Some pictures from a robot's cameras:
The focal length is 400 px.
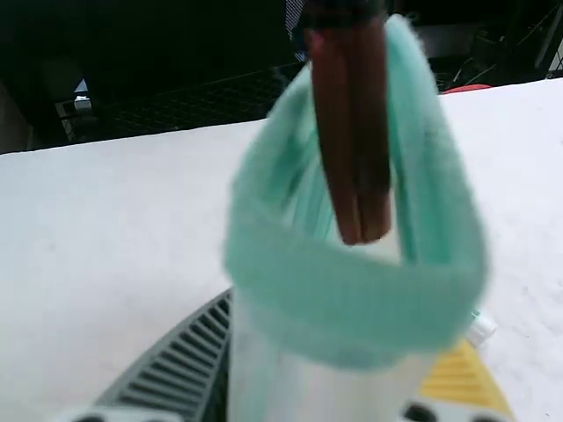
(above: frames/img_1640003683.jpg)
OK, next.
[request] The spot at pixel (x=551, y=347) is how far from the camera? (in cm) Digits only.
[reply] 26.4
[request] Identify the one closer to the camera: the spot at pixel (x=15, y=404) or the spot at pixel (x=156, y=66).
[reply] spot at pixel (x=15, y=404)
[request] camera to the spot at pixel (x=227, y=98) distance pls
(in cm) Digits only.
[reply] 70.4
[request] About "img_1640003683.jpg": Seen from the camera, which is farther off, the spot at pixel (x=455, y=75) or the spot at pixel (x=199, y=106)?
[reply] spot at pixel (x=455, y=75)
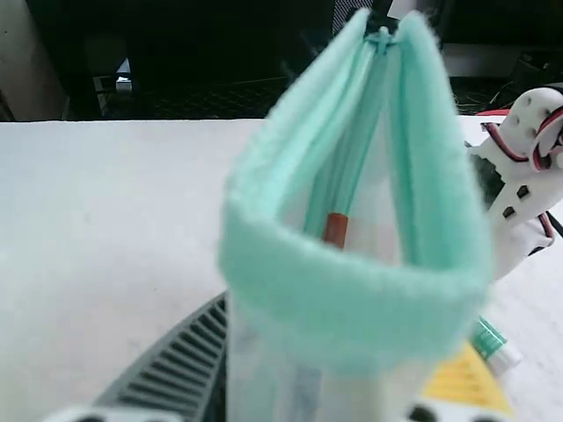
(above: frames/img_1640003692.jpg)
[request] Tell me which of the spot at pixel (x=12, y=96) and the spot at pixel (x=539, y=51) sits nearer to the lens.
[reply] spot at pixel (x=12, y=96)
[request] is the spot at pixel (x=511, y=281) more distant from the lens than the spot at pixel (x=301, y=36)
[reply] no
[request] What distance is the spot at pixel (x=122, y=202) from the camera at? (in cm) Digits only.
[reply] 34.2
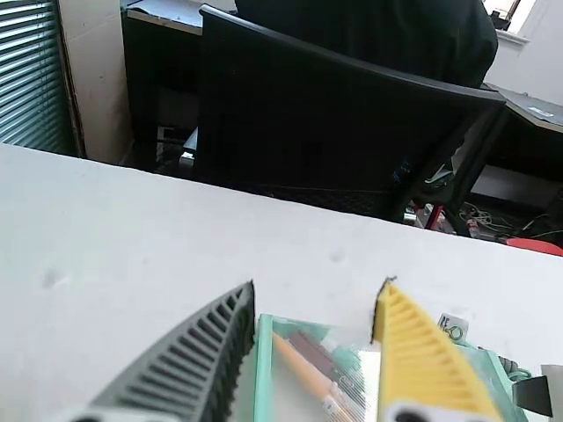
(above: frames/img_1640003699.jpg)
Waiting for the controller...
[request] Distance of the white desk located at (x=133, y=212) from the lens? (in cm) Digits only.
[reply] 41.6
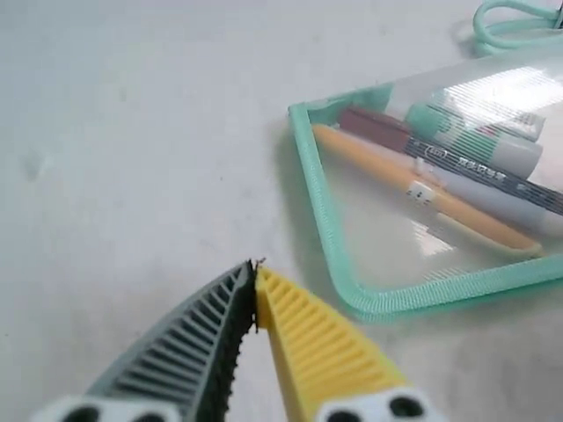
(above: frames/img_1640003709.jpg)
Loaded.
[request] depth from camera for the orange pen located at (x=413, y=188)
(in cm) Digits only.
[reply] 21.2
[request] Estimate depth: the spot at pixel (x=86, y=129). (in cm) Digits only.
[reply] 27.3
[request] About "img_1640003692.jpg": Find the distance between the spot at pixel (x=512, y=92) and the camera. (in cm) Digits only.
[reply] 181.2
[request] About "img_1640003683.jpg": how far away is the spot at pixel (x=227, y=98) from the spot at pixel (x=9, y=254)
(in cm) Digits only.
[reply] 47.3
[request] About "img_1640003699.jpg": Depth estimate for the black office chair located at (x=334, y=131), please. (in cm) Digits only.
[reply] 71.1
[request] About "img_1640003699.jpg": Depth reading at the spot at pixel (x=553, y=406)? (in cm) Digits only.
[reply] 23.4
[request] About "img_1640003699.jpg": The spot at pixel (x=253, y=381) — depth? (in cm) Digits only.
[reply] 28.4
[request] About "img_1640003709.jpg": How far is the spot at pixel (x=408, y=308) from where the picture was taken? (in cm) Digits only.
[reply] 17.6
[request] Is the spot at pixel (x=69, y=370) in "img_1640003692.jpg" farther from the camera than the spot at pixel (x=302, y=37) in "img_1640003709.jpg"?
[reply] no
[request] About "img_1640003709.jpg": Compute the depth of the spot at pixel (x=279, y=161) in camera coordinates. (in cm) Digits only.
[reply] 24.1
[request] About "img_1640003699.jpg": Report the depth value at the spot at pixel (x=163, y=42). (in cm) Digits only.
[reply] 127.1
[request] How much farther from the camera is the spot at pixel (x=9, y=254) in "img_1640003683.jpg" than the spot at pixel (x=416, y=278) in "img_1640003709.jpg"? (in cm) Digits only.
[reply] 11.0
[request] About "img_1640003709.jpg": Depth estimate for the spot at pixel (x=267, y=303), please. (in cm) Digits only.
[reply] 11.5
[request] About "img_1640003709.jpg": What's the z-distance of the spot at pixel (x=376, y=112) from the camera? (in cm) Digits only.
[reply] 22.9
